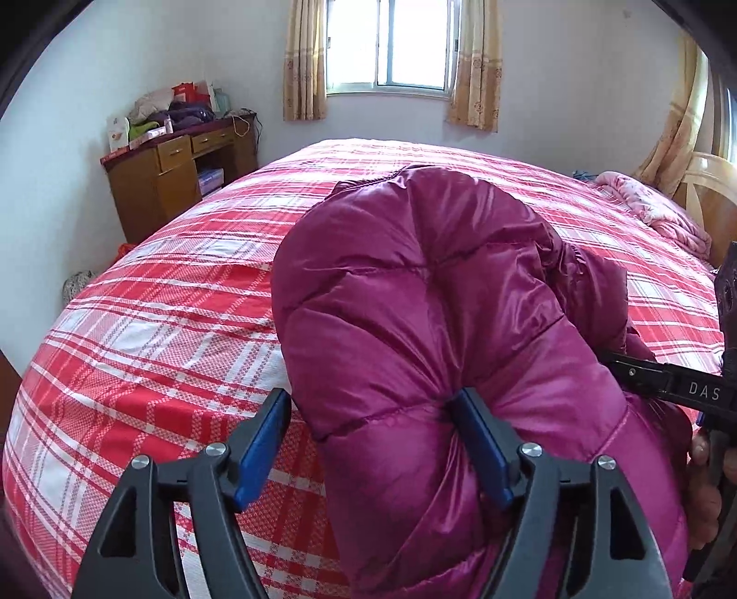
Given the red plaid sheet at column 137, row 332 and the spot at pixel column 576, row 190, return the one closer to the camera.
The red plaid sheet at column 137, row 332 is in front.
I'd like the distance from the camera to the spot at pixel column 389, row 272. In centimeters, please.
12.4cm from the camera.
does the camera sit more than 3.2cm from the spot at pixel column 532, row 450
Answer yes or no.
Yes.
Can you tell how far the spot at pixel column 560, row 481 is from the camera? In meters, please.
The depth is 0.056m.
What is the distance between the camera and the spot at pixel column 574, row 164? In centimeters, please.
Somewhere near 160.7cm.
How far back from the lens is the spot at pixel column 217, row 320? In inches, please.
Somewhere near 8.8in.
